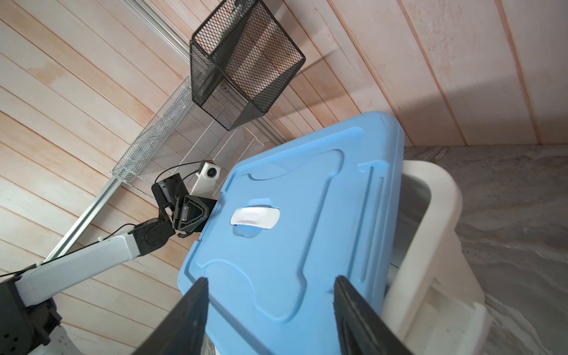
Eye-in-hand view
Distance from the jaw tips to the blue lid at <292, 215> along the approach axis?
93 millimeters

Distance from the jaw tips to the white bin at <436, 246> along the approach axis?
21 millimeters

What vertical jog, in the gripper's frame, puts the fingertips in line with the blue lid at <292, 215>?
down by 33 millimeters

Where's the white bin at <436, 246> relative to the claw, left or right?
right

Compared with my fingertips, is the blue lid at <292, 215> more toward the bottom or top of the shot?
top

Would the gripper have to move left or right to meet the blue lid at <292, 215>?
right

